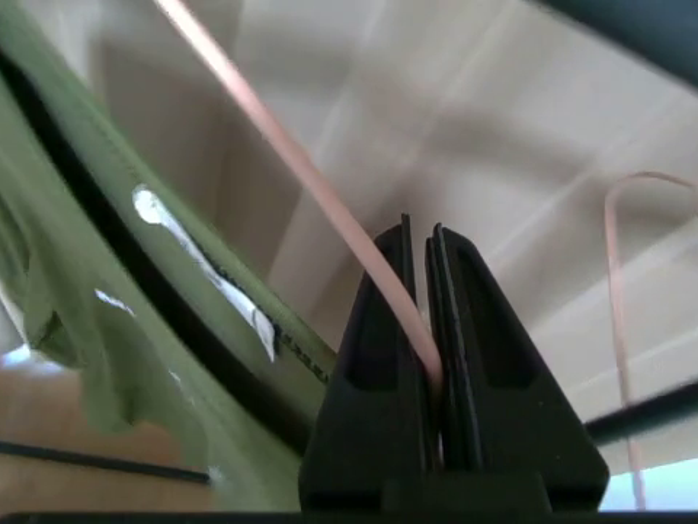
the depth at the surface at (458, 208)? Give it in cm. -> About 54 cm
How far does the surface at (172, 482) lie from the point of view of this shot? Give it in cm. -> About 96 cm
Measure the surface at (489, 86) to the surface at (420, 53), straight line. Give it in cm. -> About 7 cm
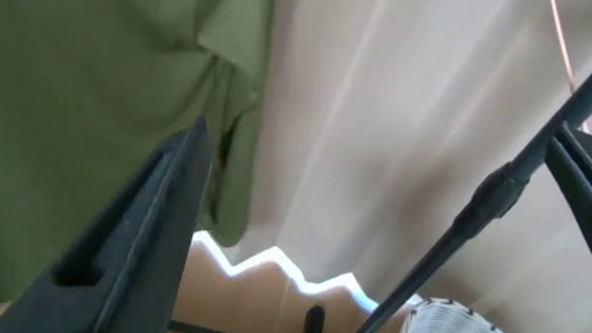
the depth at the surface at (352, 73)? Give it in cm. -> About 67 cm
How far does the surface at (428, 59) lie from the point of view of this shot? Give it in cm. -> About 63 cm
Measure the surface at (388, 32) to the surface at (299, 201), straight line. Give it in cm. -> About 45 cm
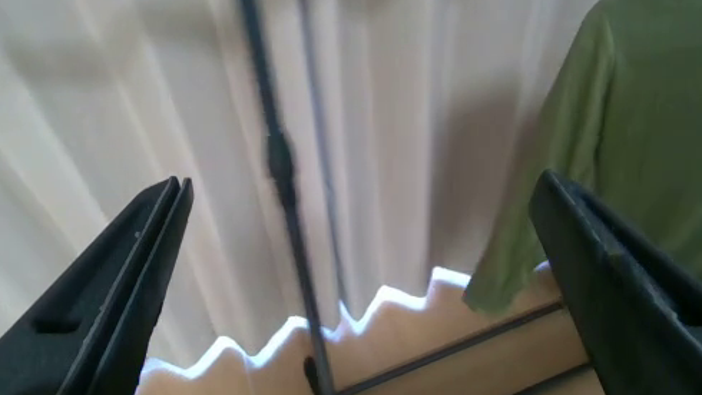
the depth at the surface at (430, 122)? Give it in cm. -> About 85 cm
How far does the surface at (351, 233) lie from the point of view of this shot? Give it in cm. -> About 99 cm
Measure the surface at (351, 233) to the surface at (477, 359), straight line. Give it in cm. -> About 49 cm
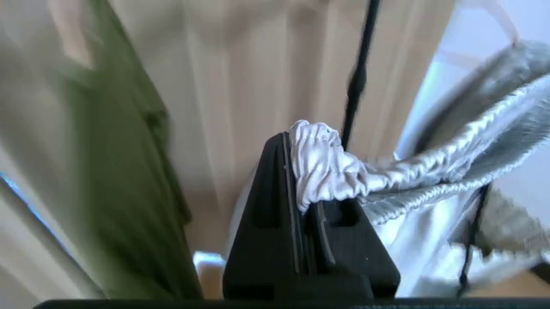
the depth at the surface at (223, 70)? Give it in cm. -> About 63 cm
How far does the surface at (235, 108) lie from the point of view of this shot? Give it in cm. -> About 70 cm
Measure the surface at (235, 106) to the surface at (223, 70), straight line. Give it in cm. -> About 10 cm
